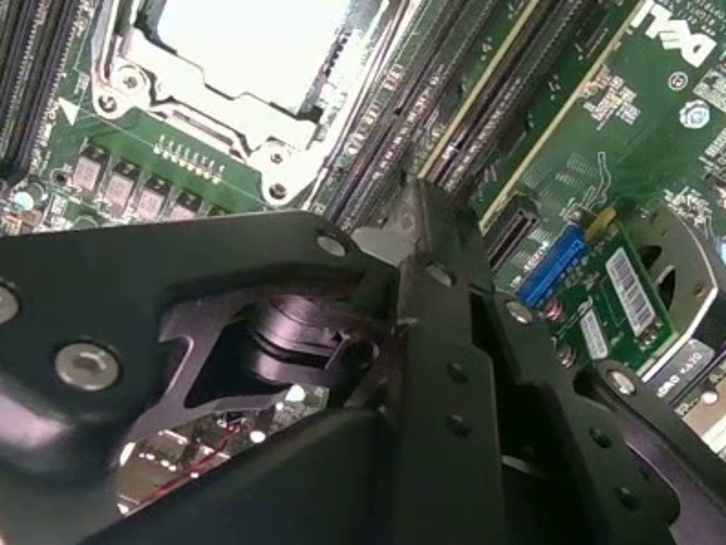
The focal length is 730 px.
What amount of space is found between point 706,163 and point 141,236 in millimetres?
174

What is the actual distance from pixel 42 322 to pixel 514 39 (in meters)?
0.154

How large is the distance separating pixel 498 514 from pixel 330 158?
156 mm

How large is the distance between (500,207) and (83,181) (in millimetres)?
130

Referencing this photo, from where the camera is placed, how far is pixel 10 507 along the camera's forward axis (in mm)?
68

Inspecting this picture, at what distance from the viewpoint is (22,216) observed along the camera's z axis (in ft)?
0.775

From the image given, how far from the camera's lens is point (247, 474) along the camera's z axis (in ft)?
0.248

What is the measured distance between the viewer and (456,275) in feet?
0.443

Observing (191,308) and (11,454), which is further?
(191,308)

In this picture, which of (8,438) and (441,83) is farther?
(441,83)

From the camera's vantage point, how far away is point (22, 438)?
0.070 metres

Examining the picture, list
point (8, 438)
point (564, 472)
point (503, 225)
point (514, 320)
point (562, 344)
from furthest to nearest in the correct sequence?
point (503, 225) > point (562, 344) > point (514, 320) > point (564, 472) > point (8, 438)

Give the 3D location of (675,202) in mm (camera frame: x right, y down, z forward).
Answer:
(95, -21, 216)

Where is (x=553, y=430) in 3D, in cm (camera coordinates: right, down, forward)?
(2.6, 2.1, 9.7)

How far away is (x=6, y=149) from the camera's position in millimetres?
224

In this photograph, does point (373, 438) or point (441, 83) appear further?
point (441, 83)

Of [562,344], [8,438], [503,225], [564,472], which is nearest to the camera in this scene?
[8,438]

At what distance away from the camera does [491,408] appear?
3.64 inches

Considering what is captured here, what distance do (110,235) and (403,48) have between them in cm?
12.5

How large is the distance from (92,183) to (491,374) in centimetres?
16.9

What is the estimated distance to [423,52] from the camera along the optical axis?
0.650 ft

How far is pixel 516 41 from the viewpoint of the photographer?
0.194m

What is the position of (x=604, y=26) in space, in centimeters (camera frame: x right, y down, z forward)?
(5.8, -5.9, 17.2)
